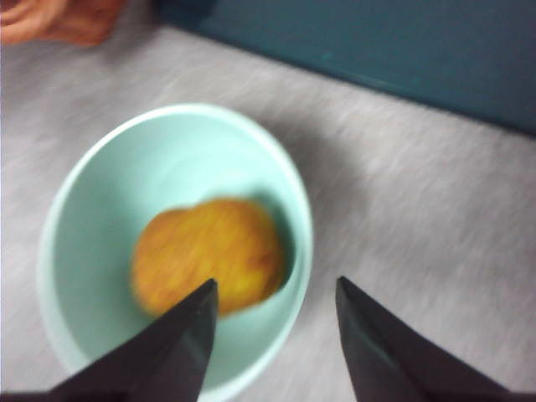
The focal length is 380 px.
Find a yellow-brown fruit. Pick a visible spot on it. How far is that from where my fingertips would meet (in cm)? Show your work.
Where the fingertips would meet: pixel (277, 290), depth ≈ 12.3 cm
Yellow-brown fruit: pixel (204, 255), depth ≈ 16.3 cm
Forward = object depth − fingertip depth = 16.3 − 12.3 = 4.0 cm
Right of the fingertips ≈ -3.1 cm
Down from the fingertips ≈ -0.5 cm
Distance = √(forward² + right² + down²) = √(4.0² + (-3.1)² + (-0.5)²) = 5.1 cm
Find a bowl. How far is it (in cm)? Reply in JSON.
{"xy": [109, 193], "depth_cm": 18.9}
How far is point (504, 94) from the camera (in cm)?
18.1
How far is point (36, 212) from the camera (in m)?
0.244
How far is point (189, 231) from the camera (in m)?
0.169
